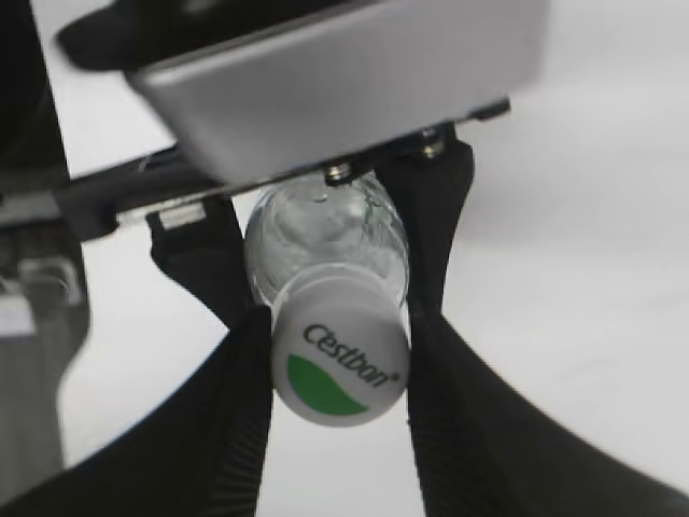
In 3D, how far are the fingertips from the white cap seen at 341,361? About 0.7cm from the white cap seen at 341,361.
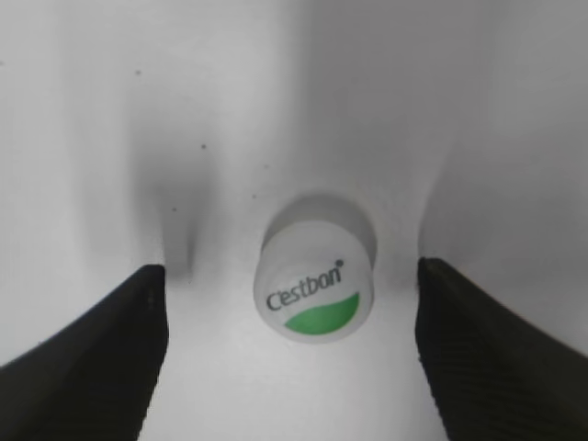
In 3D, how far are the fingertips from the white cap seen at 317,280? About 1.1cm from the white cap seen at 317,280.
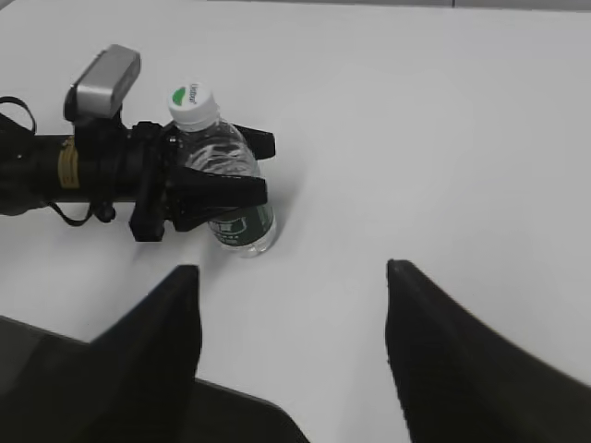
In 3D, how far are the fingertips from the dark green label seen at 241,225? About 25.7cm from the dark green label seen at 241,225.
